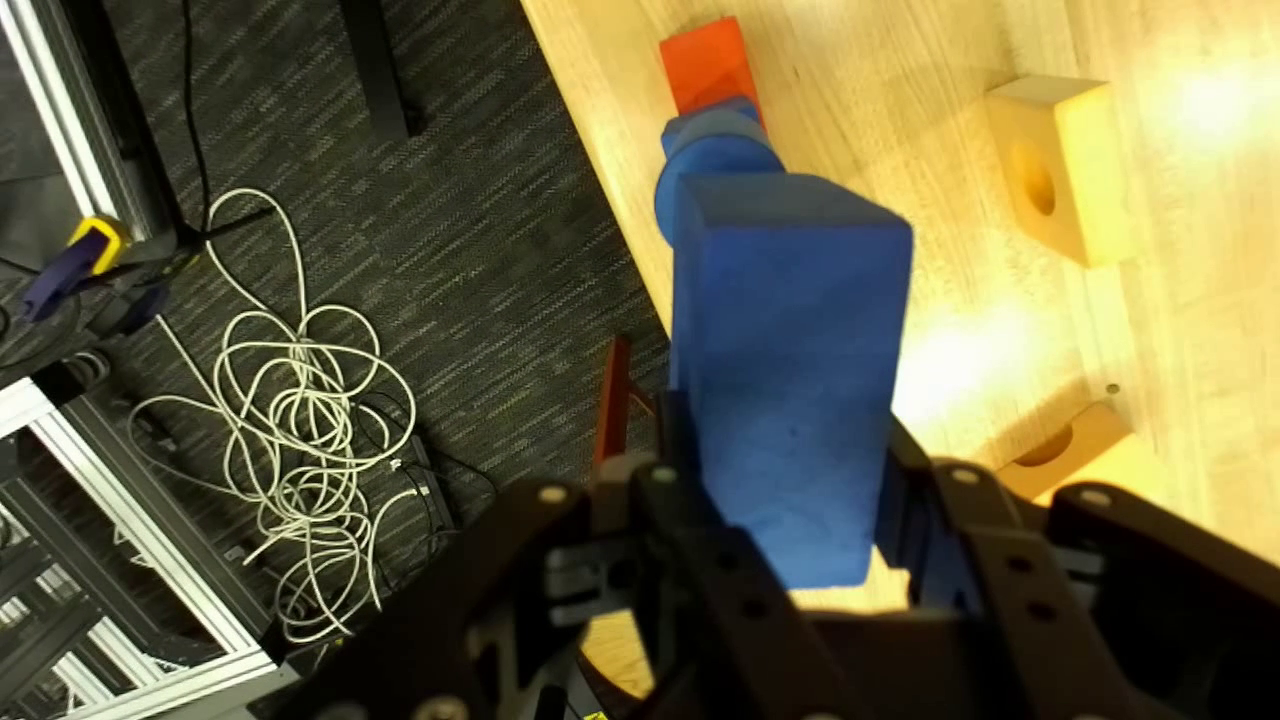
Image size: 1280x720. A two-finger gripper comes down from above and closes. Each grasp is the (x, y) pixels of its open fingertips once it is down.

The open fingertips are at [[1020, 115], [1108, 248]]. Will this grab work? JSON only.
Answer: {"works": false, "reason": "finger_hits_object"}

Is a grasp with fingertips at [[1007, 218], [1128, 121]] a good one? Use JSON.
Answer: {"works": true}

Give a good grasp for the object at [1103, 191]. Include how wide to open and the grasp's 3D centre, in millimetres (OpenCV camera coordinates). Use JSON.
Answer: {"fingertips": [[1004, 195], [1129, 141]], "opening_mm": 55, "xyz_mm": [194, -87, 334]}

